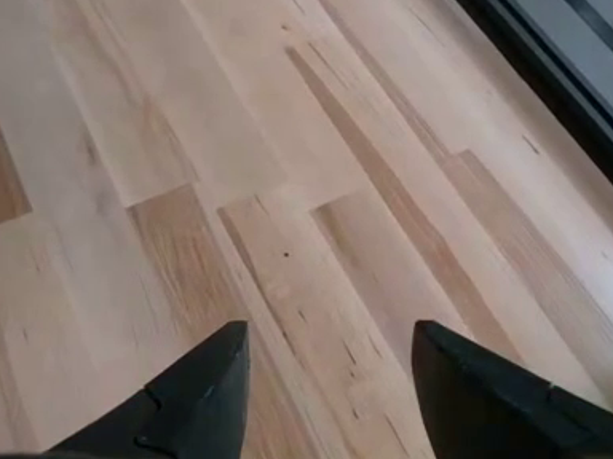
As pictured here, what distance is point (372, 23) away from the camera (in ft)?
1.188

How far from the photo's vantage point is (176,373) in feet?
0.256

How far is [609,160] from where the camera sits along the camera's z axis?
1.066 feet

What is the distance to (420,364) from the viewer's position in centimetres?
9.8

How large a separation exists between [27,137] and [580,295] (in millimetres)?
322

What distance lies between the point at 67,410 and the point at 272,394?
0.308 feet

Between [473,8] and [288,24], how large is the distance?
134 millimetres

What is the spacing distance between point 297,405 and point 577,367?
149mm

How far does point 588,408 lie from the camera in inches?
2.69

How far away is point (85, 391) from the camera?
0.234 metres

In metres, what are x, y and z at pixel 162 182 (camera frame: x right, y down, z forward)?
(-0.080, -0.026, 0.287)

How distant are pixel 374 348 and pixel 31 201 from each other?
196 mm

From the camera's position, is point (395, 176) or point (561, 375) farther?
point (395, 176)

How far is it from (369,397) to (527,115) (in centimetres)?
21.4

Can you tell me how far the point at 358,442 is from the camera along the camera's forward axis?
0.788 feet

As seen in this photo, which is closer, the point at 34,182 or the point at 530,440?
the point at 530,440

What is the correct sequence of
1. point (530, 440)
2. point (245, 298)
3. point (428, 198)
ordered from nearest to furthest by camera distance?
point (530, 440), point (245, 298), point (428, 198)

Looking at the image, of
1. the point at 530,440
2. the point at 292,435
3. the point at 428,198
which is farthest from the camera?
the point at 428,198

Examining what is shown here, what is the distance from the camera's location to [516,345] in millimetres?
272

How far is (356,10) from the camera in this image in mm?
365

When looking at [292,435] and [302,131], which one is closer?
[292,435]

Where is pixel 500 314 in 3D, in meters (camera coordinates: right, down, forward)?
(0.104, 0.046, 0.279)

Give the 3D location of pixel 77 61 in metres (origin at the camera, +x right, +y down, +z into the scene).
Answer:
(-0.140, -0.103, 0.315)
